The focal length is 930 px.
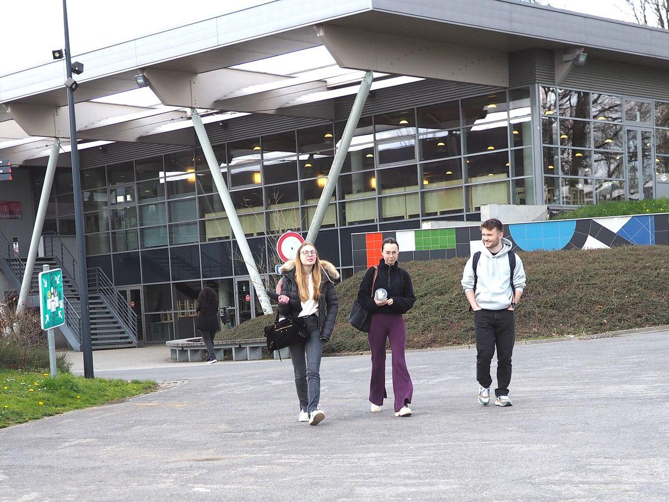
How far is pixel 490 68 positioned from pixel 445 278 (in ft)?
24.1

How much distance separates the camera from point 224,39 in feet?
75.3

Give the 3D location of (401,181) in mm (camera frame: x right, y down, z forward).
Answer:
(2102, -2174, 29244)

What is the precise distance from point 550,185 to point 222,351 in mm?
10637

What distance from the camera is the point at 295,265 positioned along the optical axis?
927 centimetres

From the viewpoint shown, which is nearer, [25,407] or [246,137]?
[25,407]

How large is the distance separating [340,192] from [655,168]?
32.9 ft

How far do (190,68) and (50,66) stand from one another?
15.3 feet

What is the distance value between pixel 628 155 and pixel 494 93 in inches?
189

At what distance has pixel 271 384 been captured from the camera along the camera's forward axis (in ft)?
45.4

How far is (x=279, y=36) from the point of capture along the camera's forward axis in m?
22.5

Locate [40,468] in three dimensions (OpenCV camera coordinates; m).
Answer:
(-2.41, 1.78, 7.68)

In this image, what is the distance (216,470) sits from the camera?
6.99 m

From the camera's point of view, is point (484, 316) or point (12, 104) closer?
point (484, 316)

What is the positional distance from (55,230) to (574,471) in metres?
37.1

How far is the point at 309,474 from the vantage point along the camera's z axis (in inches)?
258

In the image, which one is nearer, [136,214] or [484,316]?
[484,316]

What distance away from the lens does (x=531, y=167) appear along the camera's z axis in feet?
86.2

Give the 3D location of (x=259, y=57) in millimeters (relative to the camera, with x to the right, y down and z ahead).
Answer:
(-1915, -4970, 23959)

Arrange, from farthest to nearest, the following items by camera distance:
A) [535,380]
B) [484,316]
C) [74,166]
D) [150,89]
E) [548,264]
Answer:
[150,89]
[548,264]
[74,166]
[535,380]
[484,316]

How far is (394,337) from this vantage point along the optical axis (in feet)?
30.5

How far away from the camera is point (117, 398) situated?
1358 cm

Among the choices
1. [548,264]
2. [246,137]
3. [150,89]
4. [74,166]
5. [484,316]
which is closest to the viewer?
[484,316]
